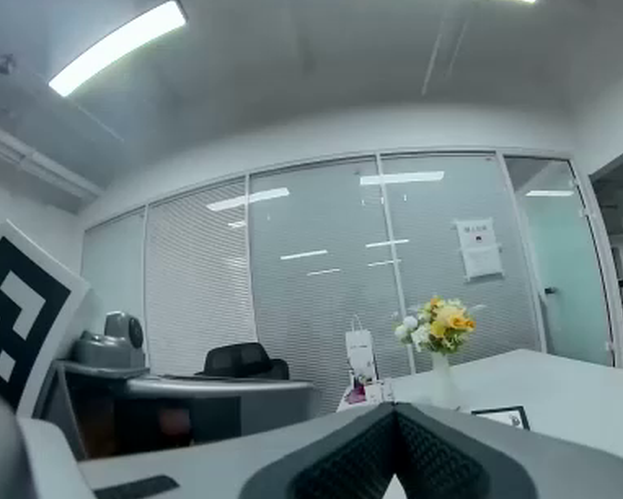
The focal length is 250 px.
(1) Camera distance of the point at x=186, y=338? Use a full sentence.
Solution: The point at x=186, y=338 is at a depth of 6.6 feet.
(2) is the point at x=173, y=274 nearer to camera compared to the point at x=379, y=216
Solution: no
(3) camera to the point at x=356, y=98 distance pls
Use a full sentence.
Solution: The camera's distance to the point at x=356, y=98 comes out to 7.5 feet.
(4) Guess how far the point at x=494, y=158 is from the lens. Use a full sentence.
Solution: From the viewpoint of this photo, the point at x=494, y=158 is 5.9 feet away.
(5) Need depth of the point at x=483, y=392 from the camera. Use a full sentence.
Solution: Measured from the camera, the point at x=483, y=392 is 2.0 feet away.
